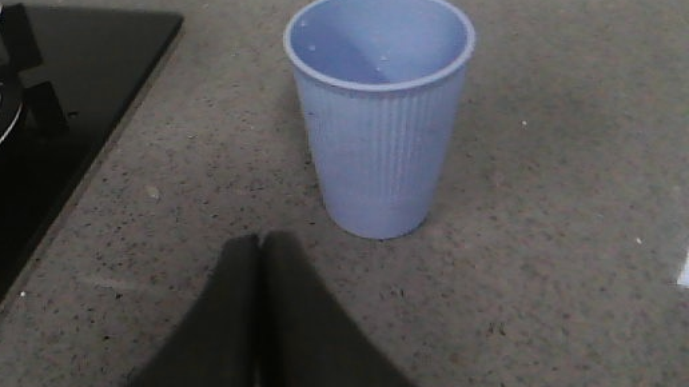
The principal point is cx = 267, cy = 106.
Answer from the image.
**Question:** Work out the vector from the gripper's fingertips to the ribbed light blue cup, giving x, y, z in centimetres along the camera axes x right, y up, z forward.
**Answer:** (5.6, 5.7, 21.3)

